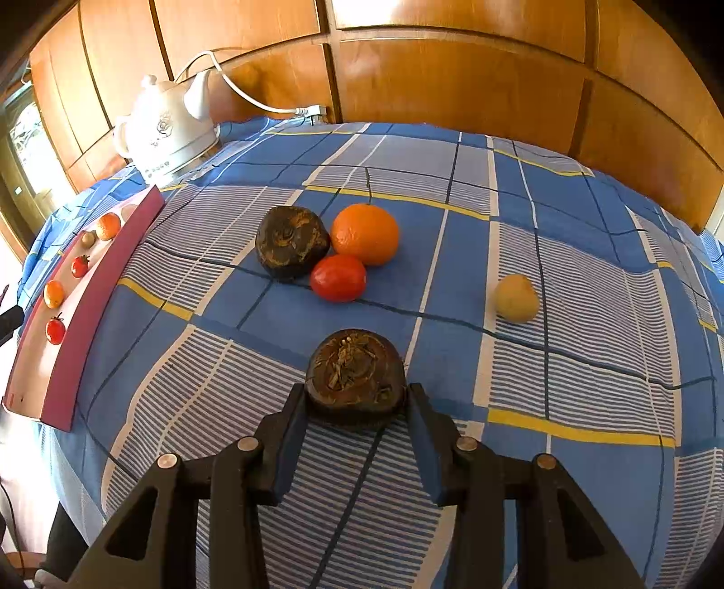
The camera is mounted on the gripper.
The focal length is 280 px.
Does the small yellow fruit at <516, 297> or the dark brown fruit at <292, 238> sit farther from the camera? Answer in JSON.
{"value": "dark brown fruit"}
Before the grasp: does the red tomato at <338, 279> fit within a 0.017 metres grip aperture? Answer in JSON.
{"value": false}
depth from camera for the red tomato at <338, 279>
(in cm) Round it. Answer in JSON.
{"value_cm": 15}
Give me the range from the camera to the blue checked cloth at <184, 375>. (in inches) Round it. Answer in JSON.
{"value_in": 5}
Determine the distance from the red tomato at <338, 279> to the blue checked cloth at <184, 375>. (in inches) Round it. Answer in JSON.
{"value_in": 4}
